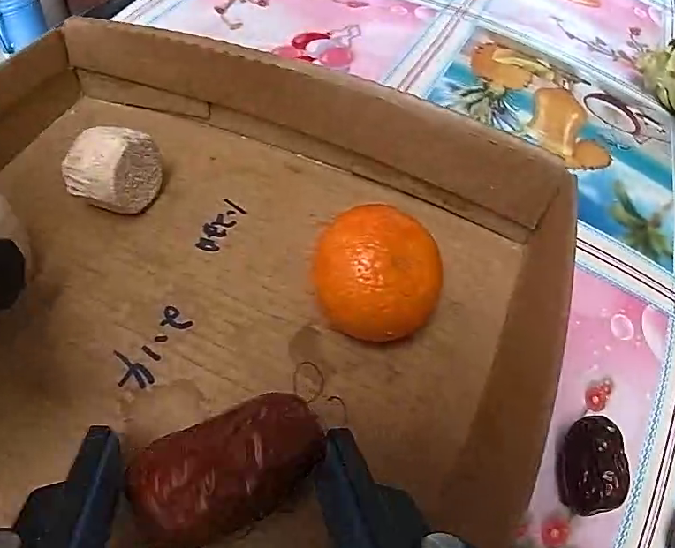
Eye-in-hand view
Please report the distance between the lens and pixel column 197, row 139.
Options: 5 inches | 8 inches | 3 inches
8 inches
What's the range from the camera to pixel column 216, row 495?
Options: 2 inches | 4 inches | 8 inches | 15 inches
4 inches
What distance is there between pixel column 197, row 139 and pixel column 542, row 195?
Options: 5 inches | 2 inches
5 inches
